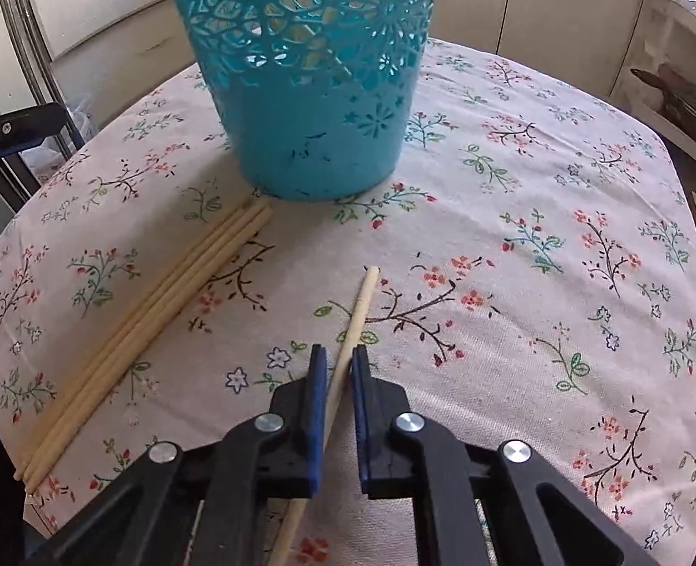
Operator: Find the distance between the point at <196, 427> and the camera. A rough figure will do. Don't use digits.
Robot: Eleven centimetres.
Operator: which of the point at <216, 221> and the point at <602, 389> does the camera see from farther away
Robot: The point at <216, 221>.
Operator: Estimate the distance that separates the point at <602, 389> and the point at <272, 539>. A rough figure will do. Don't use digits.
Robot: Fifteen centimetres.
Operator: Which has the larger depth value, the point at <272, 539> or the point at <480, 362>?
Robot: The point at <480, 362>.
Operator: Distance from camera to the point at <617, 324>: does it exceed 8.6 centimetres? Write 1 for yes and 0 for no.
Robot: 1
Operator: How far from the camera would you say the point at <193, 420> is? A rough figure will do. Don't use digits.
Robot: Twelve centimetres.
Operator: From the point at <193, 420>, how far is the point at <216, 221>? A rough figure will do. Don't use digits.
Robot: Ten centimetres.
Operator: Distance of the point at <196, 427> relative to the point at <480, 362>? A rough figure will do. Don't use digits.
Robot: Eleven centimetres.
